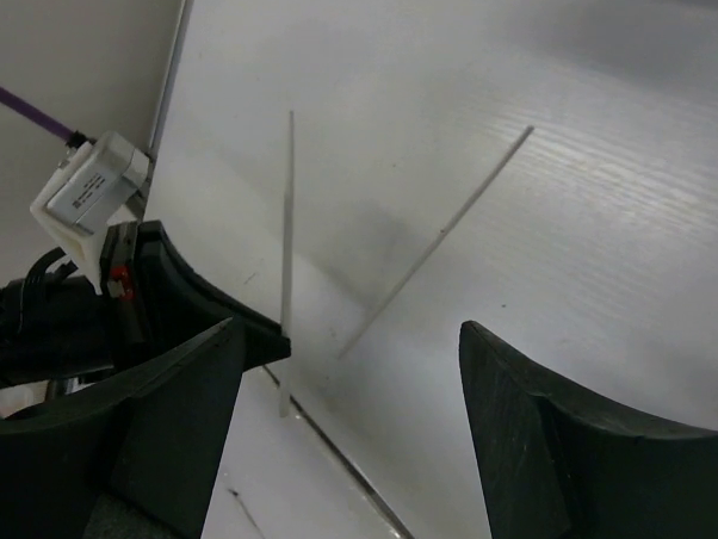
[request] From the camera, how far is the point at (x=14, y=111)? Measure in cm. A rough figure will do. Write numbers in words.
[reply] Fifty-nine centimetres.
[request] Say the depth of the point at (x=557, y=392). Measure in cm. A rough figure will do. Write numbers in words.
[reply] Nine centimetres.
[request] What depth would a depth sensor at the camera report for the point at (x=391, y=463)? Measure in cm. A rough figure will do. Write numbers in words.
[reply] Thirty-six centimetres.
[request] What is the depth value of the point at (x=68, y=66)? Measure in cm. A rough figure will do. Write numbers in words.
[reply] Sixty centimetres.
